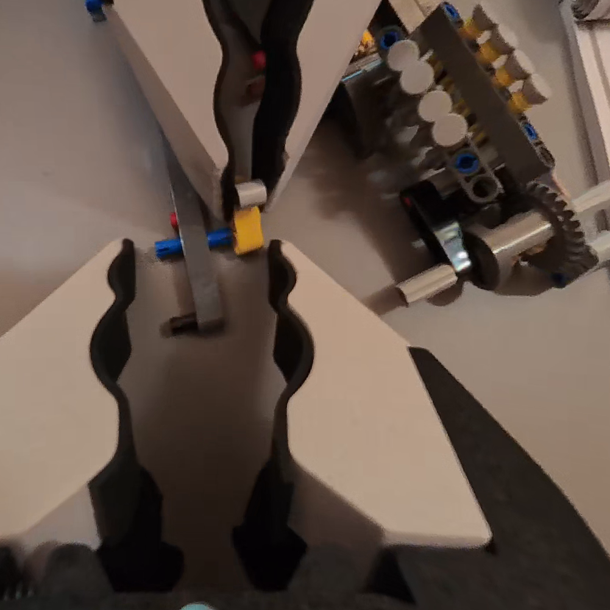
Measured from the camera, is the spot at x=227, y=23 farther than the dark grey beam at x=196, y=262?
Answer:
Yes.
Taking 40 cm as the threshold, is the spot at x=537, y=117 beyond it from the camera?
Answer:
No.
